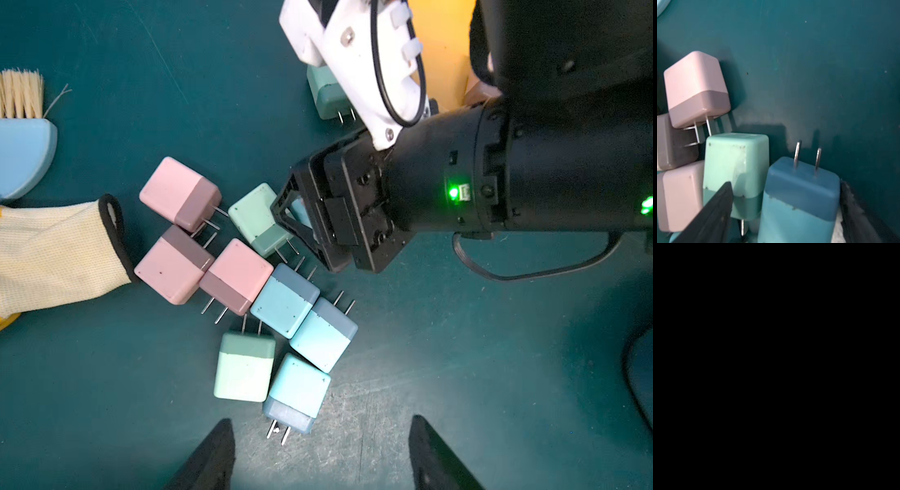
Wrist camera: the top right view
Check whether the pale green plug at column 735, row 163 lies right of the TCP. no
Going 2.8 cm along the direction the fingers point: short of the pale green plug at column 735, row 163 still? no
